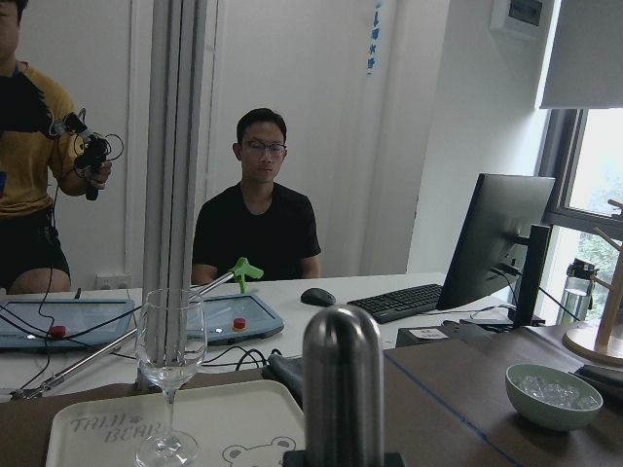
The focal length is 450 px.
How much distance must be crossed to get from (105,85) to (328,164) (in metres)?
1.341

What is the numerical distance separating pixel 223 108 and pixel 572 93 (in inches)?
75.75

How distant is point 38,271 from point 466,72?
6.990 feet

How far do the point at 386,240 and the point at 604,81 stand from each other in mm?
1389

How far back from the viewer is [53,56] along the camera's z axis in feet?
7.047

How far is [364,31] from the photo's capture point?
2.588 meters

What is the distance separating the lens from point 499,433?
645mm

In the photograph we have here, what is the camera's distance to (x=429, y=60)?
2.305 metres

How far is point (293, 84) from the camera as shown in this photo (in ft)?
8.766

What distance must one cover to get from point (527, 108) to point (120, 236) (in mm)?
2417

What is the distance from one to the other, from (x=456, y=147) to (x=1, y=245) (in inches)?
82.23

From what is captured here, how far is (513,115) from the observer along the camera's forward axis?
8.487 ft

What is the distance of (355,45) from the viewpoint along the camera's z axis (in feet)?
8.735

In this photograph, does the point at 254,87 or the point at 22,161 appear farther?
the point at 254,87

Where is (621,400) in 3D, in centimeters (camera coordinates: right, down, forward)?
(50.5, 26.8, 73.4)

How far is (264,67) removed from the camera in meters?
2.575

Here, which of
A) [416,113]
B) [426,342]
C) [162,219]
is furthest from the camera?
[416,113]

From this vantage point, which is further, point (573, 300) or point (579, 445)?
point (573, 300)

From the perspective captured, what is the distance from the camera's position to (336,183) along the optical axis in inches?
114.89

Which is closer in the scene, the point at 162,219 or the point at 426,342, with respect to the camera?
the point at 162,219

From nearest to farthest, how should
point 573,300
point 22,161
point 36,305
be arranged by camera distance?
point 36,305
point 573,300
point 22,161

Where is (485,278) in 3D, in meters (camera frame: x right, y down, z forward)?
(0.430, 0.106, 1.125)

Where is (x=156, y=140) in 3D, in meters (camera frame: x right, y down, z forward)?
(-0.199, -0.122, 0.579)
